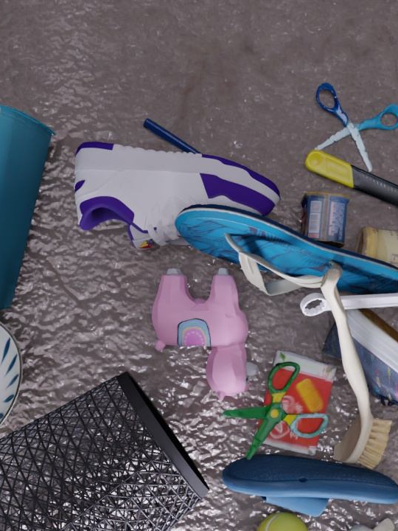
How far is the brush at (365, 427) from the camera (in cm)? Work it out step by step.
Edge pixels: (336, 263), (351, 463)
True size parallel to the image plane ≈ 23.0 cm
Apparent size = √((351 - 336)² + (463 - 263)²) = 201 px
Focal length ≈ 680 px
Distance from the camera = focal length · true size / apparent size = 680 · 23.0 / 201 = 77.8 cm
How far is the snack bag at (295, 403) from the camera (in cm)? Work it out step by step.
Edge pixels: (304, 356), (287, 450)
True size parallel to the image plane ≈ 11.6 cm
Apparent size = √((304 - 287)² + (450 - 356)²) = 96 px
Distance from the camera = focal length · true size / apparent size = 680 · 11.6 / 96 = 82.2 cm
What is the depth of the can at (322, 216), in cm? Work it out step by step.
Edge pixels: (327, 192), (327, 244)
True size parallel to the image plane ≈ 6.2 cm
Apparent size = 244 - 192 = 52 px
Distance from the camera = focal length · true size / apparent size = 680 · 6.2 / 52 = 81.1 cm
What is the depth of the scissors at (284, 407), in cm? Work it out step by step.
Edge pixels: (223, 414), (327, 414)
True size parallel to the image plane ≈ 12.3 cm
Apparent size = 327 - 223 = 104 px
Distance from the camera = focal length · true size / apparent size = 680 · 12.3 / 104 = 80.4 cm
